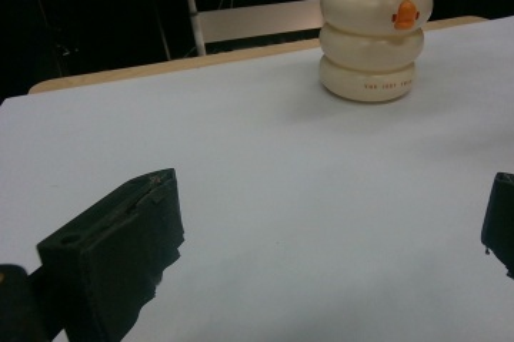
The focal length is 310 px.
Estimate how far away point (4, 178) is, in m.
0.227
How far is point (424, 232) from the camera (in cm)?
19.0
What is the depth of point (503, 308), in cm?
15.4
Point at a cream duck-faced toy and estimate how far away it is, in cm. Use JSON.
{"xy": [370, 34], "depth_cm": 27.0}
